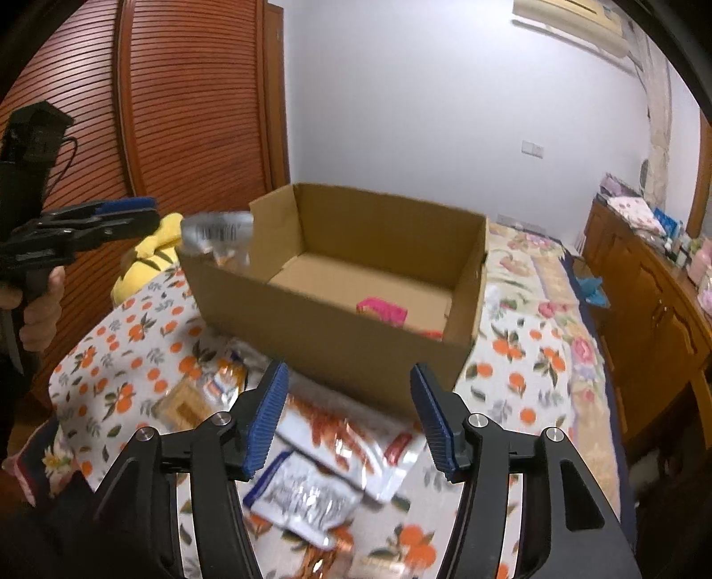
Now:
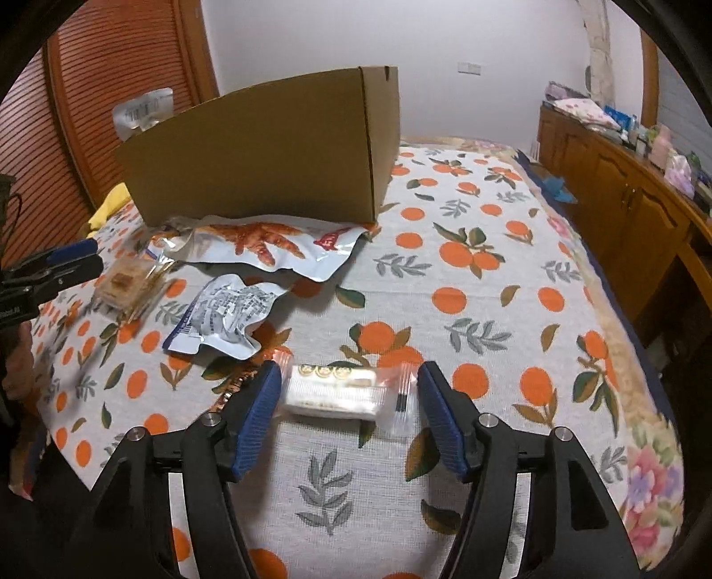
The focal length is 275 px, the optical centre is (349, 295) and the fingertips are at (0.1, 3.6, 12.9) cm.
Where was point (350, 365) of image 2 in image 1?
[389, 554]
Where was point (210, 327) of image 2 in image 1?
[294, 511]
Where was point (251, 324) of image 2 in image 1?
[331, 525]
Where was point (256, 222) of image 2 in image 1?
[331, 410]
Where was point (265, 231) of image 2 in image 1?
[342, 429]
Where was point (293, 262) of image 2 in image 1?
[366, 478]
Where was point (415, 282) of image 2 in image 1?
[448, 495]
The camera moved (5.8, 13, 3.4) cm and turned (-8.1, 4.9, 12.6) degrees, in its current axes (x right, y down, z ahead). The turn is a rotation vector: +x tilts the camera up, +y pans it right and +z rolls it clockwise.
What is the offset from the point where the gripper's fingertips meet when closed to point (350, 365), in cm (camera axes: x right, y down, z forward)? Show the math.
In image 1: (389, 554)
Lens distortion: too large to triangulate
Depth by eye ≈ 13.4 cm
Right of the camera = (x - centre x) · depth / focal length = (350 - 349) · 13.4 / 275 = 0.0 cm
Down from the camera = (y - centre y) · depth / focal length = (365 - 295) · 13.4 / 275 = 3.4 cm
Offset = (right, down, depth) - fingertips = (0.0, 3.4, 13.4) - (0.1, 3.6, 12.9) = (-0.1, -0.2, 0.5) cm
Between the fingers? maybe
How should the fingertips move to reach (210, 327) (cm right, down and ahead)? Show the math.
In image 1: (294, 511)
Lens distortion: too large to triangulate
Depth by eye ≈ 14.3 cm
Right of the camera ≈ -7.9 cm
Down from the camera ≈ 1.8 cm
Offset = (right, down, depth) - fingertips = (-7.9, 1.8, 14.3) - (0.1, 3.6, 12.9) = (-8.0, -1.8, 1.4) cm
Between the fingers? no
